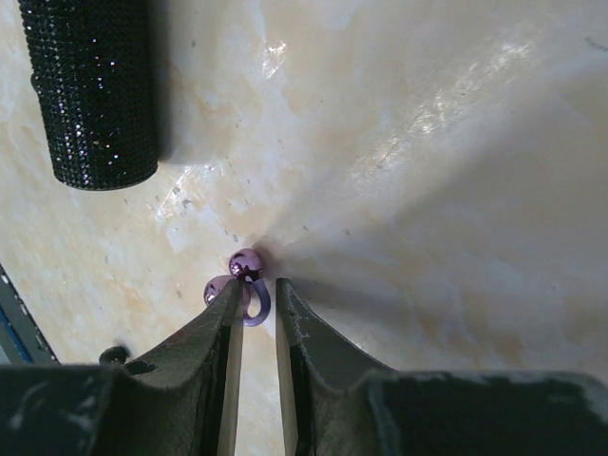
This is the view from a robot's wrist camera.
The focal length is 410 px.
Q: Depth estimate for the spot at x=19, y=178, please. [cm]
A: The spot at x=19, y=178 lies at roughly 25.7 cm from the camera.
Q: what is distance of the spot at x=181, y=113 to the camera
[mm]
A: Along the camera's viewing axis, the spot at x=181, y=113 is 152 mm out.
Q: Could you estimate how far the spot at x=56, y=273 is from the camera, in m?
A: From where the picture was taken, the spot at x=56, y=273 is about 0.274 m away.
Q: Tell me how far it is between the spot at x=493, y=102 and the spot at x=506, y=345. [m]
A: Between the spot at x=493, y=102 and the spot at x=506, y=345, the distance is 0.063 m.
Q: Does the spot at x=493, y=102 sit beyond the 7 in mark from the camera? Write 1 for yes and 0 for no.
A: 0
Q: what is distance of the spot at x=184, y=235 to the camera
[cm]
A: The range from the camera to the spot at x=184, y=235 is 17.5 cm.
